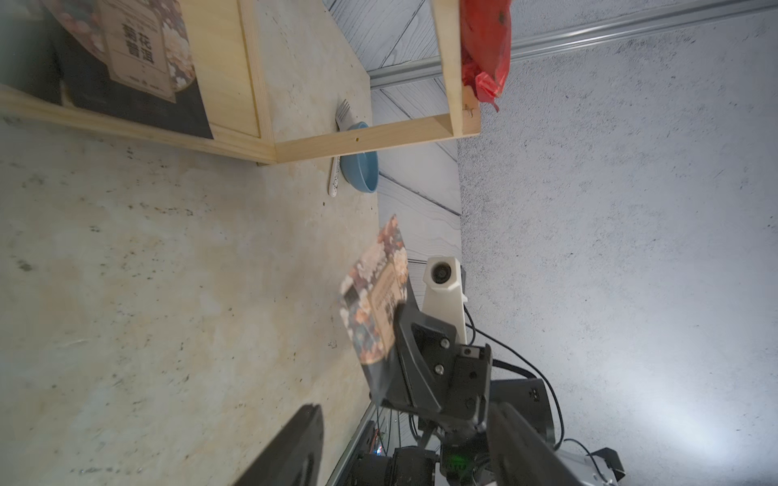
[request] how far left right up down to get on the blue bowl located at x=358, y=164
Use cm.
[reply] 6.8 to the left and 1.1 up
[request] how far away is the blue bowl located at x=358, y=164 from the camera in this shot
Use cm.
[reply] 46.0
